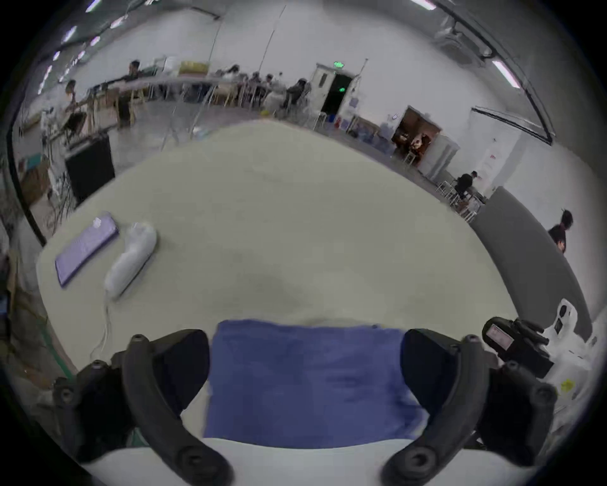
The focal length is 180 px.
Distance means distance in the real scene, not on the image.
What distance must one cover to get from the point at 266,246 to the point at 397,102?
7327 mm

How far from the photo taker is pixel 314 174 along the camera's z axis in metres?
0.597

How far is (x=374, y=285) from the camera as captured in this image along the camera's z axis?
33.2 centimetres

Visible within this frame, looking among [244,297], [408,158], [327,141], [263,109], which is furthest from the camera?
[408,158]

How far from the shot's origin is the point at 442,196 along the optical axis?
4.566 metres

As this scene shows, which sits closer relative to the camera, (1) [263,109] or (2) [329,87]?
(1) [263,109]

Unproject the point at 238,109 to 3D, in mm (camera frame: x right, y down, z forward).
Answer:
(-1666, -3428, 3575)

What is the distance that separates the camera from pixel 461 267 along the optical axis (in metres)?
0.534

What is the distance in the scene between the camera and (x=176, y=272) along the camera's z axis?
221 mm

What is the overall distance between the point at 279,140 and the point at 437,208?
3.482 ft

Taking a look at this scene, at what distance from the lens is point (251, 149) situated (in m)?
0.595

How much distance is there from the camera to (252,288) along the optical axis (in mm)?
252

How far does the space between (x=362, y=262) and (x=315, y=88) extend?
7080 millimetres

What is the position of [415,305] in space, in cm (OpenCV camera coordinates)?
(24.2, 13.5, 32.8)

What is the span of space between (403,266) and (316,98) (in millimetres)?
7018

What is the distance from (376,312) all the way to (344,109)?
681.5 centimetres

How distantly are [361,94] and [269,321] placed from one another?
7.152 m

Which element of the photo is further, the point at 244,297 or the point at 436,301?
the point at 436,301

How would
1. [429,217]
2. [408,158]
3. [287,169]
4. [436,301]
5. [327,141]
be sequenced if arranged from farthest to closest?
[408,158] > [327,141] > [429,217] > [287,169] > [436,301]

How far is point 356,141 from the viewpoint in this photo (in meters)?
4.981

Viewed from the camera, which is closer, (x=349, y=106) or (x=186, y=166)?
(x=186, y=166)

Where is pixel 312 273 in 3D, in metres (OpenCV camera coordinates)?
(0.015, 0.052, 0.306)

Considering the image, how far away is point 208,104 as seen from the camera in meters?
3.405
